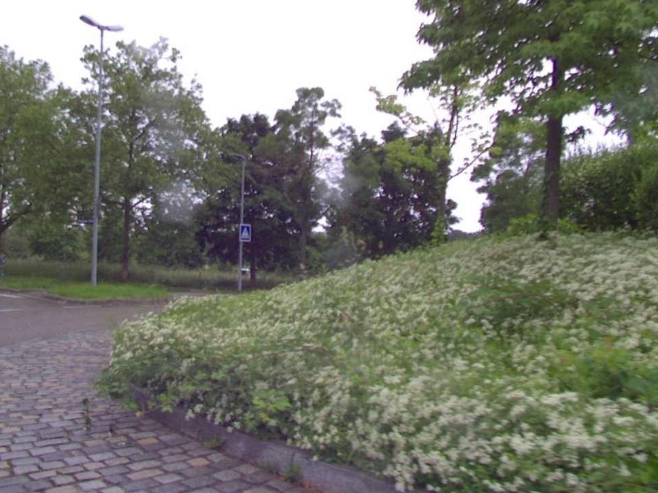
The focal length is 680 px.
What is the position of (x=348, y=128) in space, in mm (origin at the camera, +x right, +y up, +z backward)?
(734, 4760, -28363)

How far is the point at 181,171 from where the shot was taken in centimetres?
3341

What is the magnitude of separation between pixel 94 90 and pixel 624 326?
1175 inches

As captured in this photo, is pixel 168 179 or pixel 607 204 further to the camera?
pixel 168 179

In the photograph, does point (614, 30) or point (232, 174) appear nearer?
point (614, 30)

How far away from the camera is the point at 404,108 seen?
1352cm

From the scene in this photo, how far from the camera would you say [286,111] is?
2787 centimetres

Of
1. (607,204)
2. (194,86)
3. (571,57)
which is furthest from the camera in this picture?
(194,86)

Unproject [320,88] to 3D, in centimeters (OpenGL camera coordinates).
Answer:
(-45, 657, -2880)

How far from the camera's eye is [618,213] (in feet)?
39.5

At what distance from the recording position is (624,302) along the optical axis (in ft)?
18.0

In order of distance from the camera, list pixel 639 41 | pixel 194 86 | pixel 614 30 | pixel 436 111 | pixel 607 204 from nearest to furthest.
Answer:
pixel 614 30 < pixel 639 41 < pixel 607 204 < pixel 436 111 < pixel 194 86

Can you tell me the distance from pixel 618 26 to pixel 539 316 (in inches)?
108

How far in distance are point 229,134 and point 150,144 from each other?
693 centimetres

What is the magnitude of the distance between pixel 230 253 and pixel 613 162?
29337mm

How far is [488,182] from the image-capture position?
30.4m

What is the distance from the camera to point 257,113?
131ft

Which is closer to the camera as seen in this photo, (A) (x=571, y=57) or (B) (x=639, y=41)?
(A) (x=571, y=57)

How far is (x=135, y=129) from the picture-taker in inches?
1277

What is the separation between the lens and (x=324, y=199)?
95.2 feet

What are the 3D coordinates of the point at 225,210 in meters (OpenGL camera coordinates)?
(-6.02, 2.03, -38.57)

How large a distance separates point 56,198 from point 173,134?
6.62 m

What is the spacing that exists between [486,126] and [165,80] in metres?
24.3
